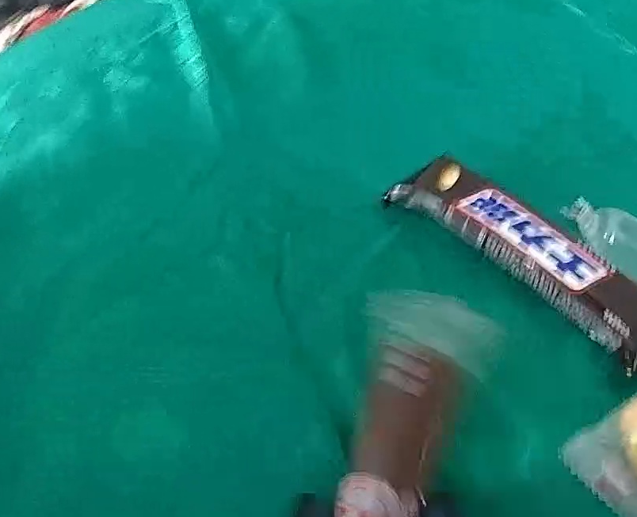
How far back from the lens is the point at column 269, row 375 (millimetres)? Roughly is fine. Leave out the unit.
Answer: 140
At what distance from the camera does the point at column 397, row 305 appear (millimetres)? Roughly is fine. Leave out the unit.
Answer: 149
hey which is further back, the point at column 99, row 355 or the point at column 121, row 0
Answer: point at column 121, row 0
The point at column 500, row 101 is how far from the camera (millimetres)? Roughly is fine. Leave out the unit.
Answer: 206
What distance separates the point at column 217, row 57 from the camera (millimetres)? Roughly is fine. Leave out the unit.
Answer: 250
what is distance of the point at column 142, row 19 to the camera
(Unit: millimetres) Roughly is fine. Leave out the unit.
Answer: 304
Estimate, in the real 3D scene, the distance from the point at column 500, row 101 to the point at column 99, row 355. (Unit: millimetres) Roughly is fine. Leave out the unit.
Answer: 193
